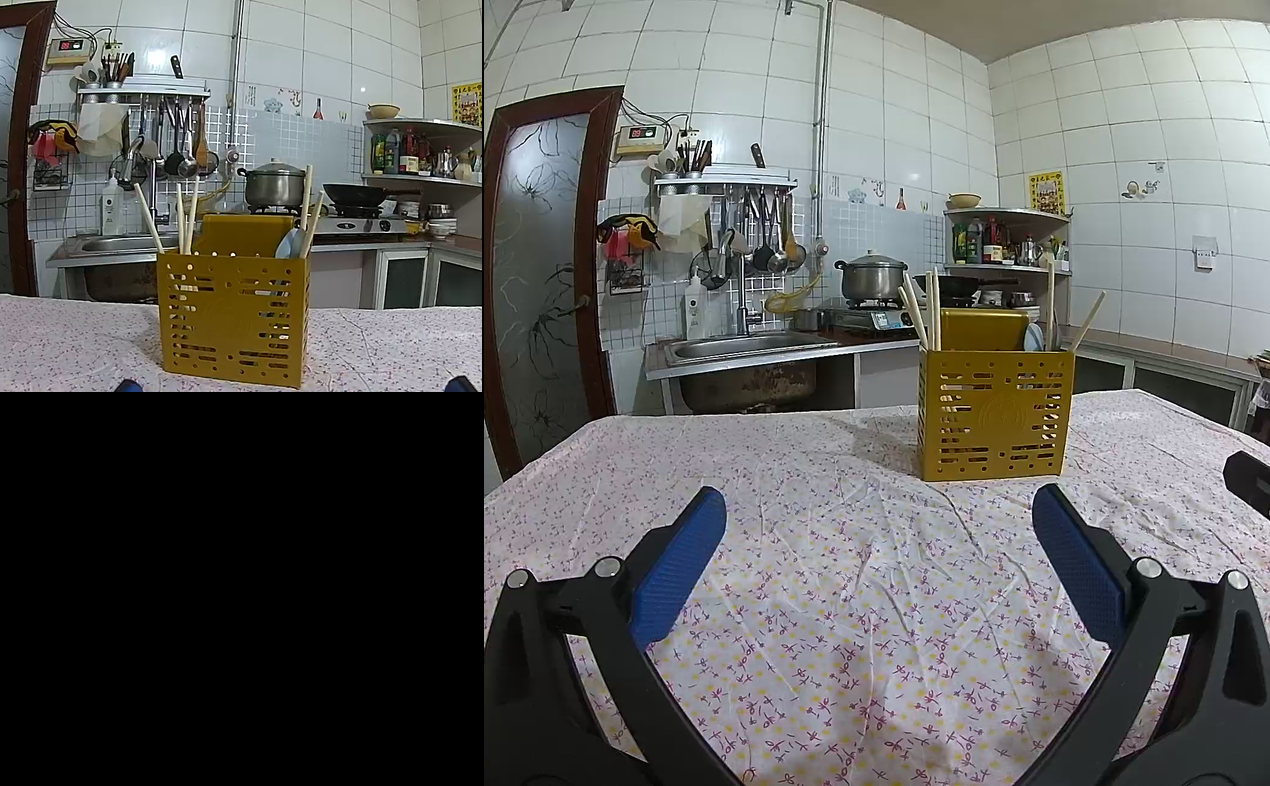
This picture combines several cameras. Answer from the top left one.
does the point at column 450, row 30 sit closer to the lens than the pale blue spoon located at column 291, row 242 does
No
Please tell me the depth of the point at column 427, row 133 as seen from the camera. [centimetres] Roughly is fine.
That's 189 centimetres.
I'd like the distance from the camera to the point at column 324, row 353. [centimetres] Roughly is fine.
38 centimetres.
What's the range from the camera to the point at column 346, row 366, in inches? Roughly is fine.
Roughly 14 inches.
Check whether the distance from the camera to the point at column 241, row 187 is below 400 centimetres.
Yes
